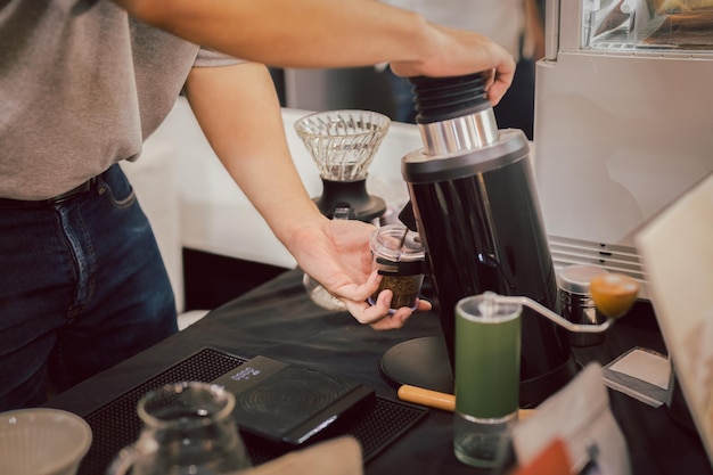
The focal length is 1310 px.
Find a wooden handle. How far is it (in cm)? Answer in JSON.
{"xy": [440, 400], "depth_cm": 139.0}
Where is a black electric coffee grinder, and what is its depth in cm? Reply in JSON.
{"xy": [477, 234], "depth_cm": 133.0}
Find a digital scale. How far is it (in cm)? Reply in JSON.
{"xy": [292, 400], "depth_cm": 137.0}
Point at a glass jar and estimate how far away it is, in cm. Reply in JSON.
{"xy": [399, 264], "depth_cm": 144.2}
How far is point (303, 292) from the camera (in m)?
1.745
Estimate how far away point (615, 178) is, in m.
1.606
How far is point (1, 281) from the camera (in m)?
1.545
